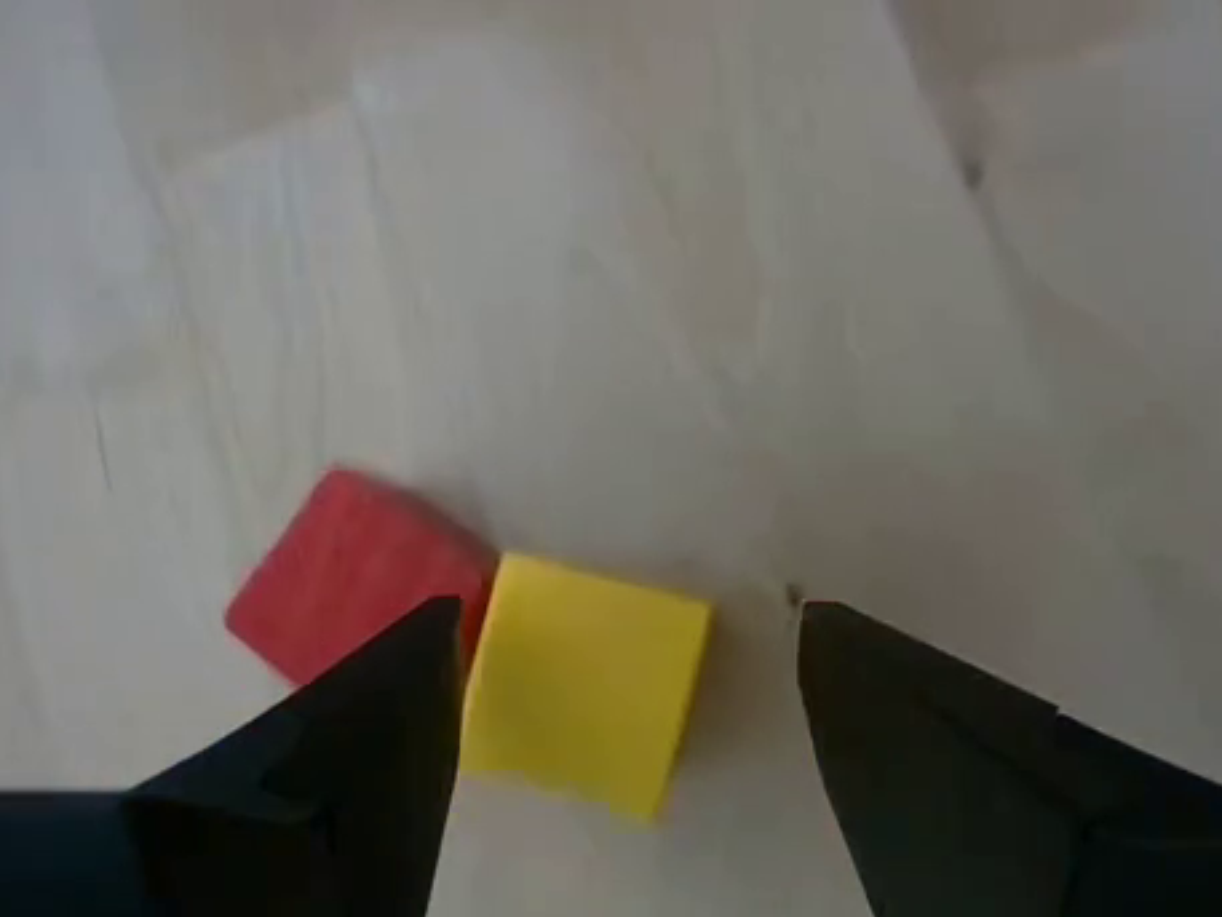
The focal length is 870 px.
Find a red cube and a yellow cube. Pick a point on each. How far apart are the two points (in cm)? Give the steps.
Red cube: pixel (367, 557), depth ≈ 12.5 cm
Yellow cube: pixel (592, 642), depth ≈ 11.7 cm
Offset across the image ≈ 3.4 cm
Depth offset = 12.5 − 11.7 = 0.8 cm
Straight-line distance = √(offset across the image² + depth offset²) = √(3.4² + 0.8²) = 3.5 cm
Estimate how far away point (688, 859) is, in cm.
14.5
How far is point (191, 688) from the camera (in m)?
0.16
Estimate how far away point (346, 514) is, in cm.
12.7
